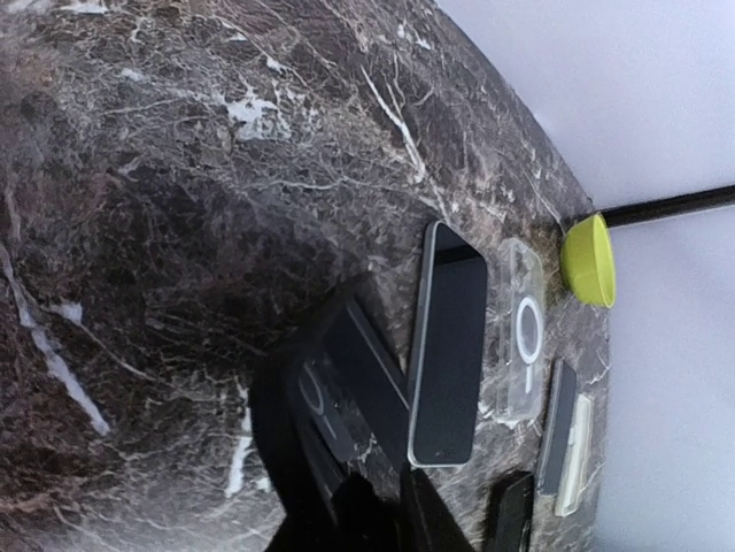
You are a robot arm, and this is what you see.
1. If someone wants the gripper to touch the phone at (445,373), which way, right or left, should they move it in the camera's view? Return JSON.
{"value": "right"}
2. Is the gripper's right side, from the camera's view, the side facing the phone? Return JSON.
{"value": "yes"}
